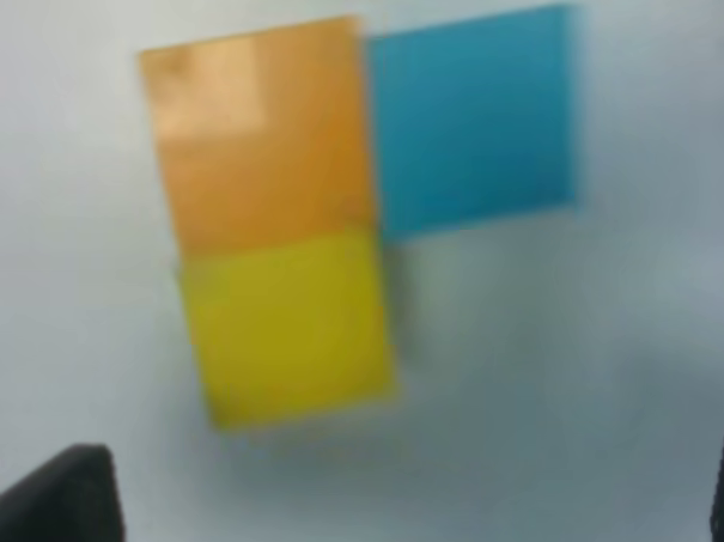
the orange block at pixel (259,114) sideways correction = 0.031 m to the left
tool tip to the blue block at pixel (472,96) = 0.100 m
Gripper-view vertical move to the orange block at pixel (259,114) = Up
